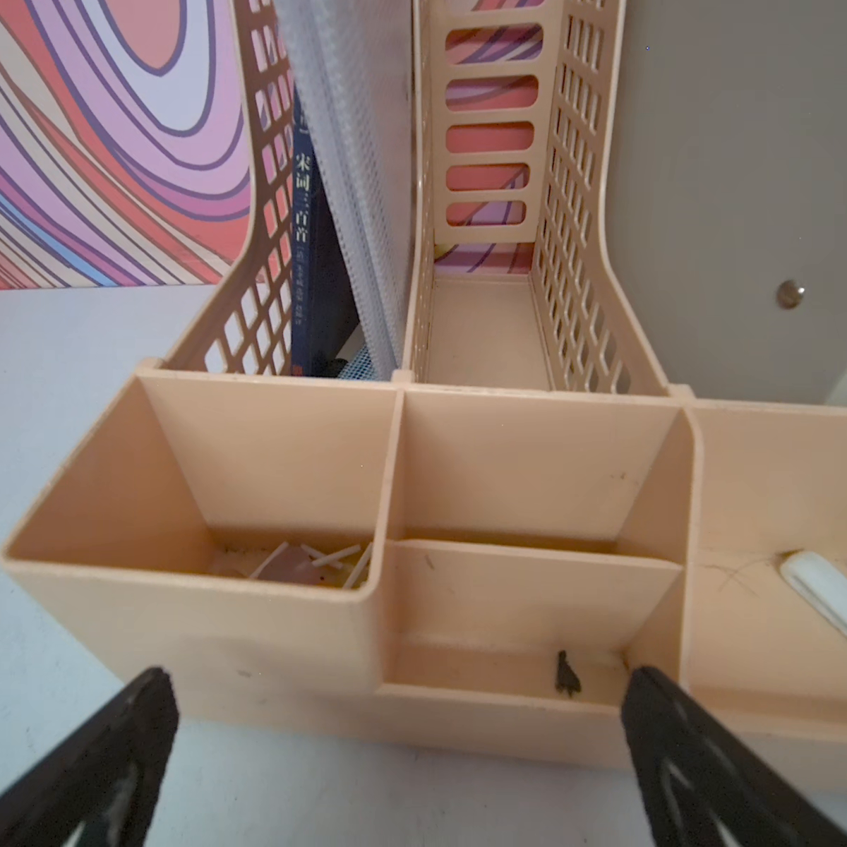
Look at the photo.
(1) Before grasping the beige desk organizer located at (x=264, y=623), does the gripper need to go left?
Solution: yes
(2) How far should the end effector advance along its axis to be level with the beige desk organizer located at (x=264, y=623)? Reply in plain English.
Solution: The forward offset of the beige desk organizer located at (x=264, y=623) from the gripper's fingertips along the tool axis is 1.4 cm.
